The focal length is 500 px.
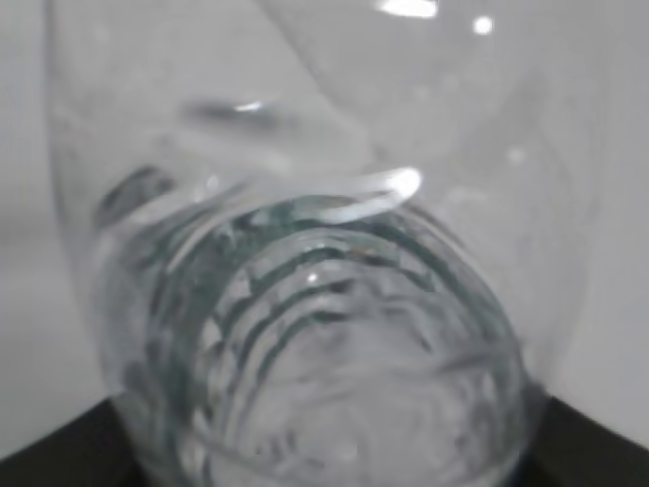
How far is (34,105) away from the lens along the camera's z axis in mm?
333

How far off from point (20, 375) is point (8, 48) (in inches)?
9.75

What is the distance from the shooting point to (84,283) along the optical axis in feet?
0.880

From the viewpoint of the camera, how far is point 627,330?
1.212 ft

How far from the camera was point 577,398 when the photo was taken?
379mm

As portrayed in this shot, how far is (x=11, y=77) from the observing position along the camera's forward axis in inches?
13.31

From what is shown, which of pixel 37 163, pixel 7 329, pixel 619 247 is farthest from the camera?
pixel 619 247

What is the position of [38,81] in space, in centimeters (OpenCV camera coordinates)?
(-20.0, -9.9, 34.7)

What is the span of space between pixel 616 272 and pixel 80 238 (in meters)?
0.362

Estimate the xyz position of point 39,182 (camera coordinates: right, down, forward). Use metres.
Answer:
(-0.170, -0.025, 0.296)

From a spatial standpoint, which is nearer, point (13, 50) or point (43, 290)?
point (43, 290)

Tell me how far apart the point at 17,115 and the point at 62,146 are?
4.1cm

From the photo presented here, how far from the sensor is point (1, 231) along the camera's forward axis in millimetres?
263

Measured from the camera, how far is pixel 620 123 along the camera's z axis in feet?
1.201

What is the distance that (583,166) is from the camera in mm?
371

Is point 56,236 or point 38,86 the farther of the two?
point 38,86

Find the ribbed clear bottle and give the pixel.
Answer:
[304, 304]

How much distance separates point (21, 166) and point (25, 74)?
9.0cm
